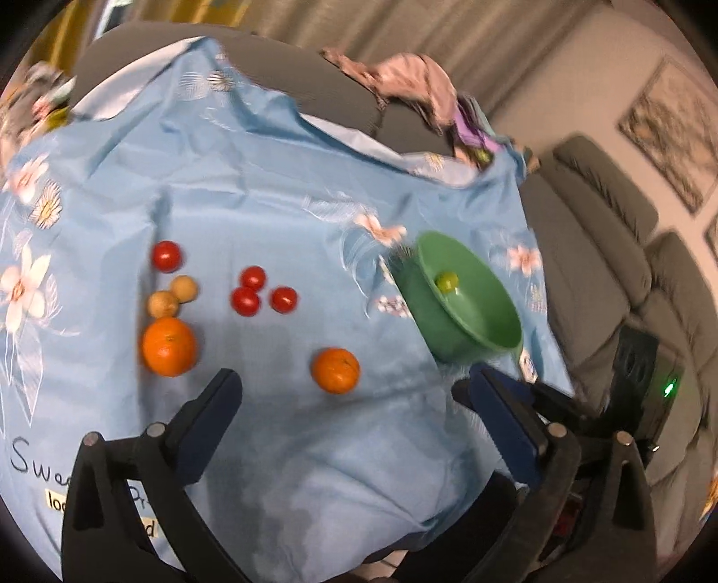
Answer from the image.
camera depth of the spot at (382, 508)	179 millimeters.
straight-line distance the spot at (559, 306) to the spot at (243, 183)	873 millimeters.
the spot at (382, 339) observed depth	299 millimeters.
which nearer the spot at (559, 306) vs the spot at (243, 183)	The spot at (243, 183).
the spot at (352, 371) depth estimate	229 millimeters.
sensor-to-spot at (536, 408) distance	173 millimeters.
